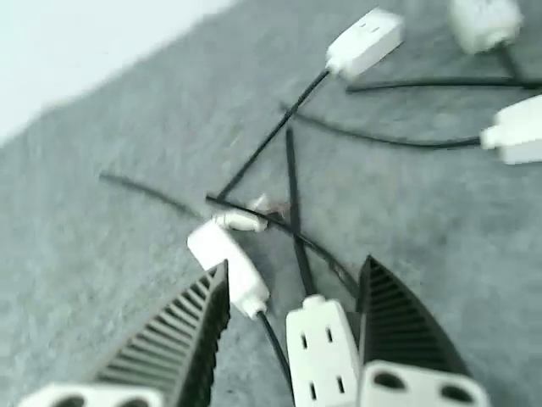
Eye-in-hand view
Prompt: Find the depth of the outlet socket at <322, 356>. No need to be exact. Tell me briefly.
Response: Close to 17 cm.

Prompt: Find the depth of pixel <467, 336>. No need to be exact. Tell me briefly.
Response: Close to 17 cm.

Prompt: Find the depth of pixel <486, 311>. No need to be exact. Tell me briefly.
Response: Close to 18 cm.

Prompt: Find the depth of pixel <428, 91>. No need to be exact. Tell me briefly.
Response: Close to 26 cm.

